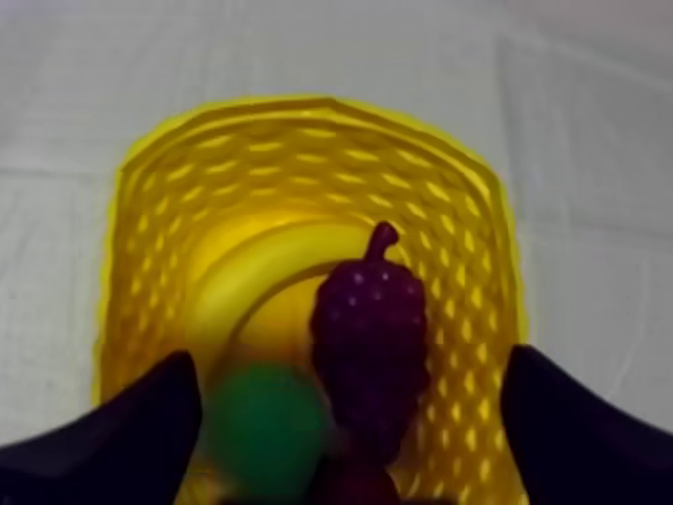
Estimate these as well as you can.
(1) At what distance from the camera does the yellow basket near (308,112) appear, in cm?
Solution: 23cm.
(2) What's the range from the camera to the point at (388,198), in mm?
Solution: About 287mm.
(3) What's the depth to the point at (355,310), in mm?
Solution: 259mm from the camera.
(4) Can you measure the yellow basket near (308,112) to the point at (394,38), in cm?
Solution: Straight line: 19cm.
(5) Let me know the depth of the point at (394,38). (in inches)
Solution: 15in, roughly.
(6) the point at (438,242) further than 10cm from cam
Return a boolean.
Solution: True
